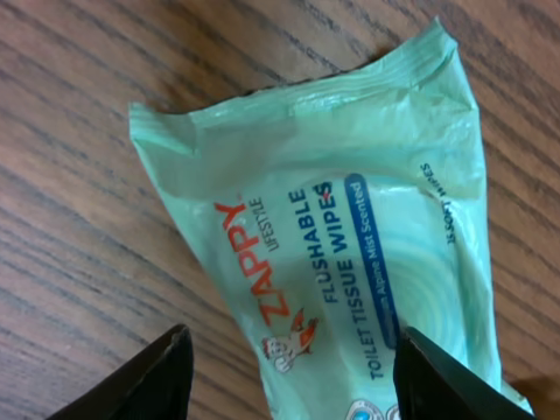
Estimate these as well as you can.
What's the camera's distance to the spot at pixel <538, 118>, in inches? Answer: around 4.6 inches
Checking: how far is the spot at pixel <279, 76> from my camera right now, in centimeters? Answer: around 10.1 centimeters
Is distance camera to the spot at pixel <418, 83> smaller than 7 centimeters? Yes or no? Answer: no
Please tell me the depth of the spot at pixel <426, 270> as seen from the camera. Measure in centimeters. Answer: around 10.3 centimeters
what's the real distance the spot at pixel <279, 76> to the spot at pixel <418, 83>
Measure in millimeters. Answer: around 37 millimeters
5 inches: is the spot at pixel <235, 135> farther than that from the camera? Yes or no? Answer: no
